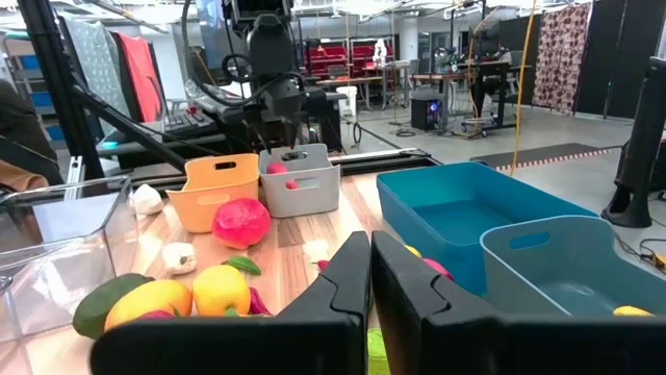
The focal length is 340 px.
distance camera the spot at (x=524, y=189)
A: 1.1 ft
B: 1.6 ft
B
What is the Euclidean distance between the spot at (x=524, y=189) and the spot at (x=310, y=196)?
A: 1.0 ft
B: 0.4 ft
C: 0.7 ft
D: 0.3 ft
A
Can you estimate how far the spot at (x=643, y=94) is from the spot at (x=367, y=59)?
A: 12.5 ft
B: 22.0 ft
A
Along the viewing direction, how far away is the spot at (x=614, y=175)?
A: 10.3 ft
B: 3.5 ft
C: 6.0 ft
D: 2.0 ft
A
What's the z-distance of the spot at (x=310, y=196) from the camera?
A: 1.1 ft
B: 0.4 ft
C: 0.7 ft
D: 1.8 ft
D
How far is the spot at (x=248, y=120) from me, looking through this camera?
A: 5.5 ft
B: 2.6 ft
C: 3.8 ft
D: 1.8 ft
D
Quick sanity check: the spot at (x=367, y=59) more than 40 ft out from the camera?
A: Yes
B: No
B
